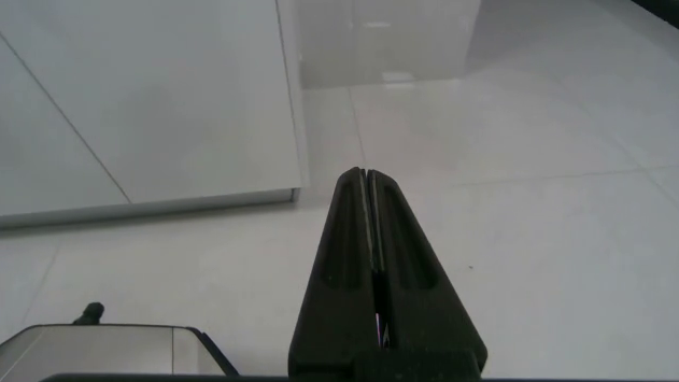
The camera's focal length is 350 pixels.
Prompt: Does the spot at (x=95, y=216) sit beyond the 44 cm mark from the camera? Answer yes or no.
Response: Yes.

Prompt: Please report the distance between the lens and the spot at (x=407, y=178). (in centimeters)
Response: Approx. 97.6 cm.

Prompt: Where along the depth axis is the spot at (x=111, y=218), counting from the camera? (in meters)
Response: Approx. 0.894 m.

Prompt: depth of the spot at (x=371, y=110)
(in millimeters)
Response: Approx. 1164 mm.

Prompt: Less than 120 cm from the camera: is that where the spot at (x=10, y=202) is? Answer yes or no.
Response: Yes.

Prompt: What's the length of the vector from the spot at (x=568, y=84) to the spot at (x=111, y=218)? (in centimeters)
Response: Approx. 151.6 cm.

